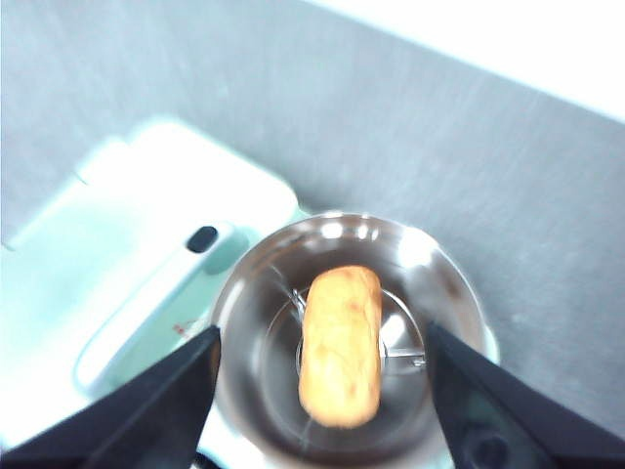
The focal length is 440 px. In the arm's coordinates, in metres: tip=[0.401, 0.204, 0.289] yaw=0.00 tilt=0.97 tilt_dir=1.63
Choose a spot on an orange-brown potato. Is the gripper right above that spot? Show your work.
Orange-brown potato: at (341, 344)
Going straight down, the gripper lands at: (348, 462)
Offset right in the image ≈ 0.001 m
Offset up in the image ≈ 0.041 m
Image right, in the arm's axes = (cos(yaw), sin(yaw)) = (cos(0.00), sin(0.00)) = (1.000, 0.000)
Image up, in the arm's axes = (-sin(yaw), cos(yaw)) = (0.000, 1.000)
Move = offset right × image right + offset up × image up = 0.001 × (1.000, 0.000) + 0.041 × (0.000, 1.000) = (0.001, 0.041) m
Target = tip + move = (0.401, 0.204) + (0.001, 0.041) = (0.402, 0.245) m
Distance to move = √(0.001² + 0.041²) = 0.041 m
Lined up (within 0.02 m)? 0.041 ≥ 0.02, so no
